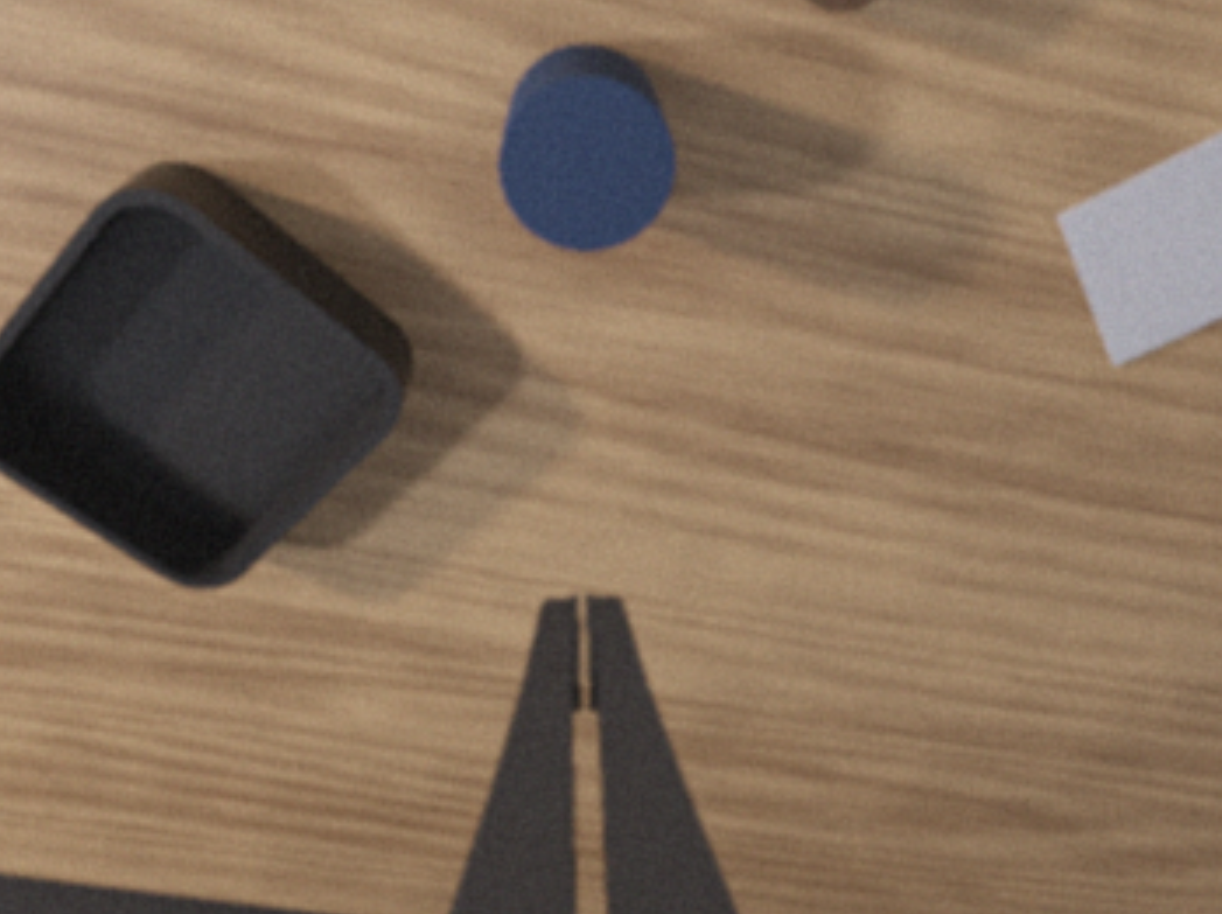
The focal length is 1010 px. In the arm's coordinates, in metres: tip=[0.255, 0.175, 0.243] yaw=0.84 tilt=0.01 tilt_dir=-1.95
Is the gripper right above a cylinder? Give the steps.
Cylinder: at (586, 148)
Spot straight below the gripper: (574, 192)
Error right in the picture ≈ 0.004 m
Error up in the picture ≈ 0.013 m
Picture right, in the arm's axes = (cos(yaw), sin(yaw)) = (cos(0.84), sin(0.84)) = (0.667, 0.745)
Picture up, in the arm's axes = (-sin(yaw), cos(yaw)) = (-0.745, 0.667)
Move = error right * picture right + error up * picture up = 0.004 * (0.667, 0.745) + 0.013 * (-0.745, 0.667) = (-0.007, 0.012) m
Goal = tip + move = (0.255, 0.175) + (-0.007, 0.012) = (0.248, 0.187) m
Length of the move = sqrt((-0.007)^2 + 0.012^2) = 0.014 m
Lined up (within 0.02 m)? 0.014 < 0.02, so yes
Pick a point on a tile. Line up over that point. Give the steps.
Tile: at (1181, 243)
Spot straight below the gripper: (574, 192)
Error right in the picture ≈ 0.217 m
Error up in the picture ≈ -0.042 m
Picture right, in the arm's axes = (cos(yaw), sin(yaw)) = (cos(0.84), sin(0.84)) = (0.667, 0.745)
Picture up, in the arm's axes = (-sin(yaw), cos(yaw)) = (-0.745, 0.667)
Move = error right * picture right + error up * picture up = 0.217 * (0.667, 0.745) + (-0.042) * (-0.745, 0.667) = (0.176, 0.134) m
Goal = tip + move = (0.255, 0.175) + (0.176, 0.134) = (0.431, 0.309) m
Length of the move = sqrt(0.176^2 + 0.134^2) = 0.221 m
Lined up to begin with (within 0.02 m)? 0.221 >= 0.02, so no
